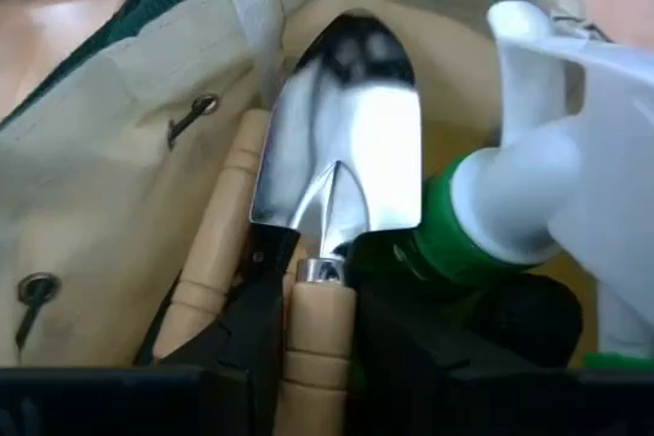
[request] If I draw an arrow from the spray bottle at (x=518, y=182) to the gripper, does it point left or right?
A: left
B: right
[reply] A
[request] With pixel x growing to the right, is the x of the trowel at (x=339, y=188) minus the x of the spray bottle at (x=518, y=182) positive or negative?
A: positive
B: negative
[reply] B
